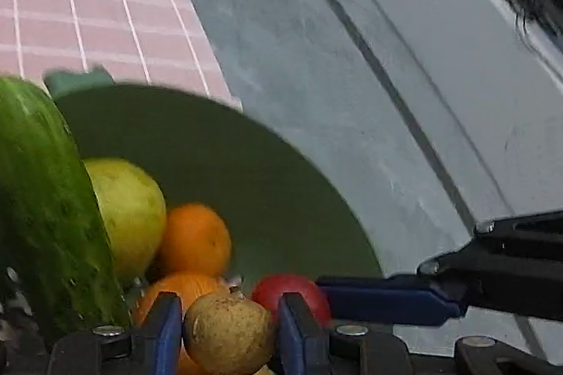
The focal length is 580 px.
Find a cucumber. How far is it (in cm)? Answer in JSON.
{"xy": [67, 276], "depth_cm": 20.4}
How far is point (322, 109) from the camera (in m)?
1.24
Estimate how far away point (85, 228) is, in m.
0.21
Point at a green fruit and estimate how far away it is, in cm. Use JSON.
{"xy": [132, 200], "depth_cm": 25.4}
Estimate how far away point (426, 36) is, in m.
1.59
